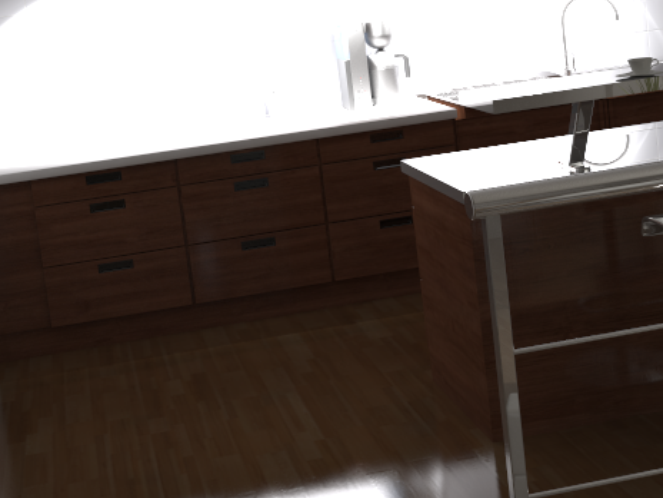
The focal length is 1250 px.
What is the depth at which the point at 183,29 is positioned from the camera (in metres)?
5.77

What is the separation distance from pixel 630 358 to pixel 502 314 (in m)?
1.63

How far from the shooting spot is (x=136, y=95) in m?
5.78

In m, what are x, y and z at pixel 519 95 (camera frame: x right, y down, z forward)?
(0.54, -0.44, 3.59)

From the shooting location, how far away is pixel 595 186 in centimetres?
247

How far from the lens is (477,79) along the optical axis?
6.14 metres

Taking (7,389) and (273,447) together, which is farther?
(7,389)

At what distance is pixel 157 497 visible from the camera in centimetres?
382

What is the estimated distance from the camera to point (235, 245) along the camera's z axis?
539 cm

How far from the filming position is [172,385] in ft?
15.7

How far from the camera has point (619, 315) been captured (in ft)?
13.0

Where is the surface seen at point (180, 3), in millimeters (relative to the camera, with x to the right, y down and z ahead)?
(-704, -1144, 5740)

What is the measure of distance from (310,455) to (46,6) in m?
2.68

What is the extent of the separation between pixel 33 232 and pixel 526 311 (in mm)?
2273

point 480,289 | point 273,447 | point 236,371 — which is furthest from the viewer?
point 236,371

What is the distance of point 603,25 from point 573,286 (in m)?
2.69

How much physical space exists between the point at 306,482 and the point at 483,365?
642 millimetres

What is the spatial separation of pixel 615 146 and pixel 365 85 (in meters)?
1.82

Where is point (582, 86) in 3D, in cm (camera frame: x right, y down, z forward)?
(72, -47, 362)

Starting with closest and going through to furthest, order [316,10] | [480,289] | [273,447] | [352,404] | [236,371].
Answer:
[480,289] < [273,447] < [352,404] < [236,371] < [316,10]

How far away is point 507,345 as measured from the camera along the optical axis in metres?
2.51

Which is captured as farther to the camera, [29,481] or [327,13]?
[327,13]

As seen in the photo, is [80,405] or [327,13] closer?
[80,405]
